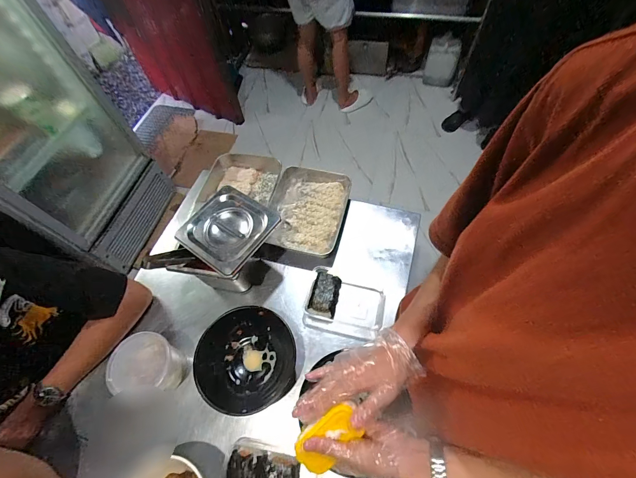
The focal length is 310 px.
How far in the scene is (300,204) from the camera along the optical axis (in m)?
0.833

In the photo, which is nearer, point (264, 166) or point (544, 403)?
point (544, 403)

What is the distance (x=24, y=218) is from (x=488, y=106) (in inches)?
101.44

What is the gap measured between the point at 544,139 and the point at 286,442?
622mm

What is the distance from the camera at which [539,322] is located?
0.253 metres

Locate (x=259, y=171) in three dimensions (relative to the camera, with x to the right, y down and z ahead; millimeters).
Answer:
(-173, -200, 919)

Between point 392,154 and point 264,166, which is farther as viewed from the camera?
point 392,154

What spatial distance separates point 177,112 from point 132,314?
1941 millimetres

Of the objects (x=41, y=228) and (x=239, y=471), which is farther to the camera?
(x=41, y=228)

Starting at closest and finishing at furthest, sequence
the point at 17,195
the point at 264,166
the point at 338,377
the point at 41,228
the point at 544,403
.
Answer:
1. the point at 544,403
2. the point at 338,377
3. the point at 264,166
4. the point at 17,195
5. the point at 41,228

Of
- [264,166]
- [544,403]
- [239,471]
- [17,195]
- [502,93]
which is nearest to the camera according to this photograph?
[544,403]

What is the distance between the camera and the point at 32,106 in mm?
1102

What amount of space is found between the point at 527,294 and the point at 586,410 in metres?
0.091

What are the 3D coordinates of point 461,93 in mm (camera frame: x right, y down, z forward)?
(1009, -1023, 2200)

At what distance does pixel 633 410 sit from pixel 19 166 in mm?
1636

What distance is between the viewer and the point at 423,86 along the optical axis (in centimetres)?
225.3

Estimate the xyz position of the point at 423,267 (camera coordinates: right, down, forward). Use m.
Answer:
(0.553, 0.150, 1.641)

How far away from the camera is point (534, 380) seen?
275 millimetres

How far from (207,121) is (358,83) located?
1.128 m

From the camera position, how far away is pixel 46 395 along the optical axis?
62.1 centimetres

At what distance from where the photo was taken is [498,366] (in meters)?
0.312

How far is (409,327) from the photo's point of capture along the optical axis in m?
0.481

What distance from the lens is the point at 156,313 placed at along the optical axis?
0.717 metres
